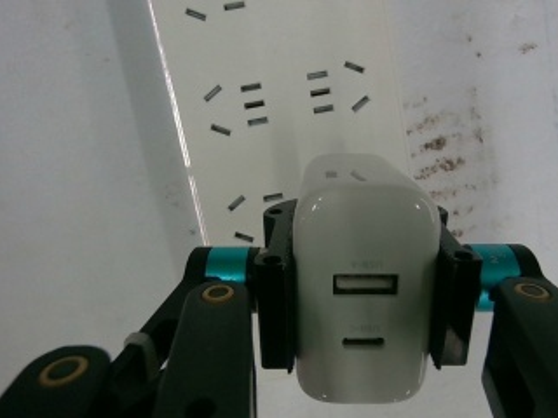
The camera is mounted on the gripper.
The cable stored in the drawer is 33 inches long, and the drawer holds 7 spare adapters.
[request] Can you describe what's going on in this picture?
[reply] A black two-sided gripper with teal accents is holding a glossy white block with two ports on its end. Beneath it is a pale surface with a panel full of short slots. Some brownish stains mark the surface on the right.
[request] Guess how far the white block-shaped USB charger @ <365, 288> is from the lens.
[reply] Around 79 mm.
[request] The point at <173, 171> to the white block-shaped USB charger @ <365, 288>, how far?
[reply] Straight line: 123 mm.
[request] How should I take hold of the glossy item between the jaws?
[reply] Grip it by its smooth sides with gentle, even pressure, keeping clear of the openings on its end.
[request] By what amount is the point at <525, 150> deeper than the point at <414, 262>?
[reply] My estimate is 95 mm.
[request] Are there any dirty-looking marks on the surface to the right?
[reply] Yes, brownish stains.
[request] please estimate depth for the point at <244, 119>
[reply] Approximately 145 mm.
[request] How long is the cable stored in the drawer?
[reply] The cable in the drawer is 33 inches long.
